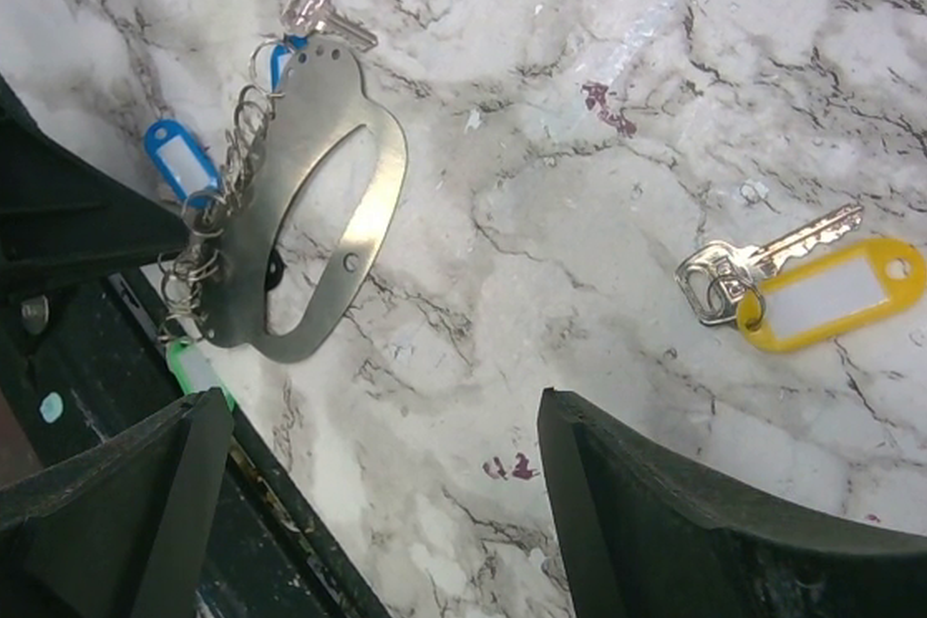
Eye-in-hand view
**Tell me the gap between the fingertips and the silver key located at column 309, row 12.
a. 21 cm
b. 4 cm
c. 7 cm
d. 12 cm**
a. 21 cm

**How deep is the yellow-tagged key located at column 869, row 280 relative to the fingertips, in the gripper's pointing direction?
a. 7 cm
b. 4 cm**
b. 4 cm

**does the gripper need to shift left to line up with the yellow-tagged key located at column 869, row 280
a. Yes
b. No**
b. No

